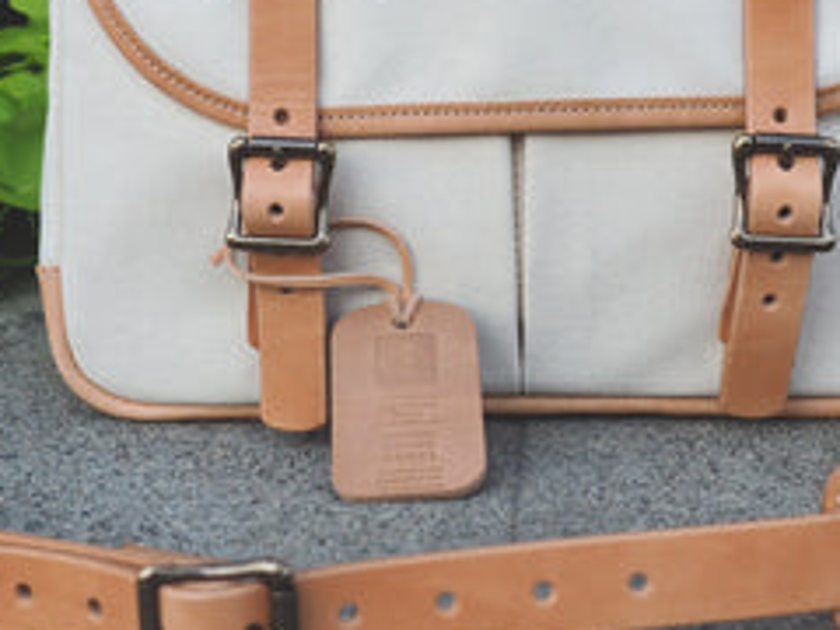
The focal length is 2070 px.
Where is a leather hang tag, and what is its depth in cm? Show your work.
Pixel: (407, 404)
Opposite edges: (411, 498), (414, 309)
Size in pixels = √((414 - 411)² + (498 - 309)²) = 189 px
Real size ≈ 6.9 cm
Depth = focal length × real size / size in pixels = 2070 × 6.9 / 189 = 75.6 cm
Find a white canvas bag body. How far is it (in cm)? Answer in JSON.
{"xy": [540, 12], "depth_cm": 77.4}
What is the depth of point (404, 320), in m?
0.767
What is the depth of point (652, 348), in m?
0.798
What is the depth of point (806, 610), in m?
0.654
